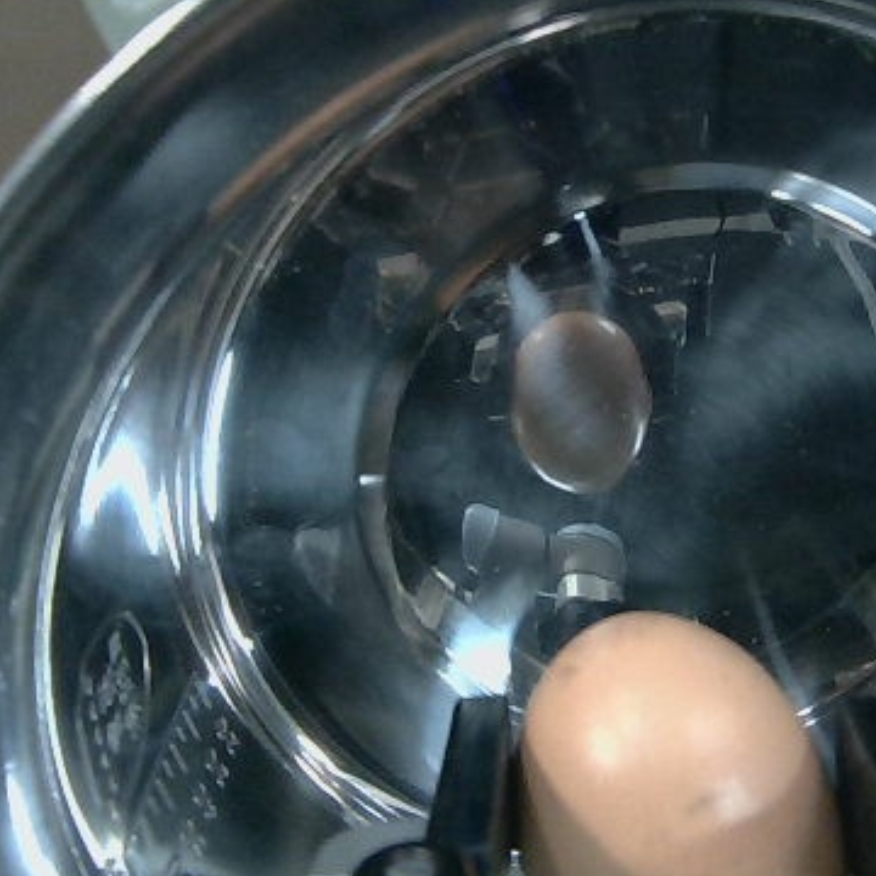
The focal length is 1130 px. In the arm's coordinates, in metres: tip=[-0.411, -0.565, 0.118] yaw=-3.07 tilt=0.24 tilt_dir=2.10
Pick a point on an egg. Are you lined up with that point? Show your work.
Egg: at (677, 816)
Going straight down, the gripper lands at: (670, 763)
Gap right in the image ≈ -0.003 m
Gap up in the image ≈ 0.011 m, ignoring height (the point only appears below the landing spot because of the viewpoint)
Image right, in the arm's axes = (cos(yaw), sin(yaw)) = (cos(-3.07), sin(-3.07)) = (-0.997, -0.072)
Image up, in the arm's axes = (-sin(yaw), cos(yaw)) = (0.072, -0.997)
Move = gap right × image right + gap up × image up = -0.003 × (-0.997, -0.072) + 0.011 × (0.072, -0.997) = (0.004, -0.011) m
Goal = tip + move = (-0.411, -0.565) + (0.004, -0.011) = (-0.407, -0.576) m
Distance to move = √(0.004² + (-0.011)²) = 0.012 m
Lined up (within 0.02 m)? 0.012 < 0.02, so yes
